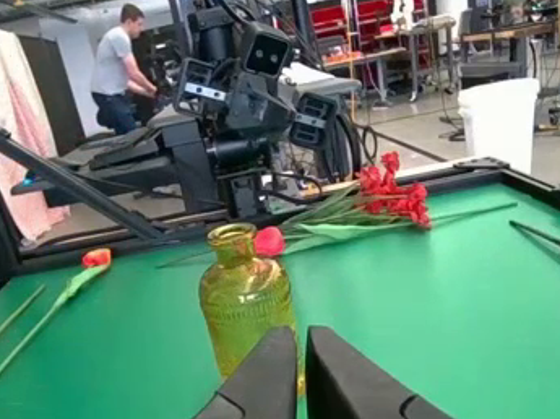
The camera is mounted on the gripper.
the yellow vase located at (245, 283) distance from fingertips: 9.6 in
